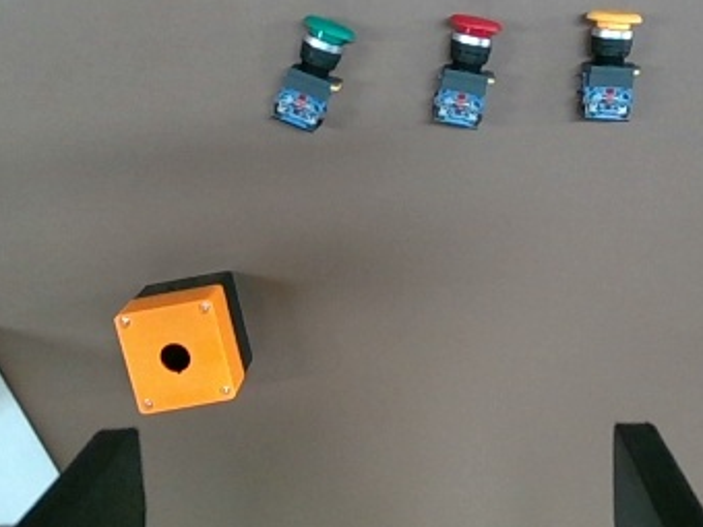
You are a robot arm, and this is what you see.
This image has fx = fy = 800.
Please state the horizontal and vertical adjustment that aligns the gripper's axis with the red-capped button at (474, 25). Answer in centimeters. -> right 4.6, up 9.9
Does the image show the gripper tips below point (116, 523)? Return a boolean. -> false
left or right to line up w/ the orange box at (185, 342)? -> left
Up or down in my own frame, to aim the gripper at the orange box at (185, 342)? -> down
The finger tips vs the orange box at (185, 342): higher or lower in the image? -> lower
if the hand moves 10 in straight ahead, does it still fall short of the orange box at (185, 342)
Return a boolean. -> true
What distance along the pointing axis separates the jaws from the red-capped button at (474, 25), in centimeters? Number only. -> 42.0
